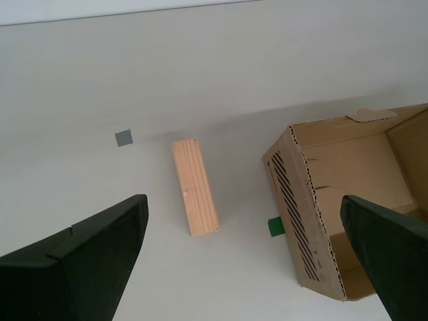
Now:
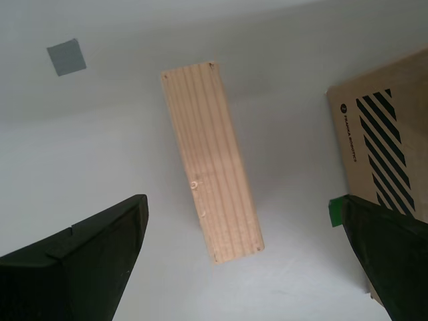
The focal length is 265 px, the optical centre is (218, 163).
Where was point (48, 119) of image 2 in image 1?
[110, 168]
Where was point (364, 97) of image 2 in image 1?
[273, 156]
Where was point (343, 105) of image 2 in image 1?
[268, 162]
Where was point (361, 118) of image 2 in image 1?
[274, 167]
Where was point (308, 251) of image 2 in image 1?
[256, 251]
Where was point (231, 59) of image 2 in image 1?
[208, 140]
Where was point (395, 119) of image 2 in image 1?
[283, 164]
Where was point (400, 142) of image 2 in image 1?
[286, 175]
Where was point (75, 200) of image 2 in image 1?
hidden
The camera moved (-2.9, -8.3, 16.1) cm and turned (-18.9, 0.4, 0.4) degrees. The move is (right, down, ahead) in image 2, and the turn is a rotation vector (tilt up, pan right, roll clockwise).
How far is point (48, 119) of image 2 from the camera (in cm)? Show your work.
In image 1: (110, 168)
Lens distortion: small
Without the rotation = (110, 168) rotated by (18.9, -0.4, -0.4) degrees = (102, 79)
Disparity in x = 102 - 48 = 54 px
Pixels from centre = 102 - 218 = -116 px
Depth = (focal length × move right - pixels from centre × move ahead) / disparity = (265 × (-2.9) - (-116) × 16.1) / 54 = (-768.5 - (-1867.6)) / 54 = 1099.1 / 54 = 20.4 cm
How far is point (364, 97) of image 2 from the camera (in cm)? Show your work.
In image 1: (273, 156)
Lens distortion: small
Without the rotation = (273, 156) rotated by (18.9, -0.4, -0.4) degrees = (274, 64)
Disparity in x = 274 - 364 = -90 px
Pixels from centre = 274 - 218 = 56 px
Depth = (focal length × move right - pixels from centre × move ahead) / disparity = (265 × (-2.9) - 56 × 16.1) / (-90) = (-768.5 - 901.6) / (-90) = -1670.1 / (-90) = 18.6 cm
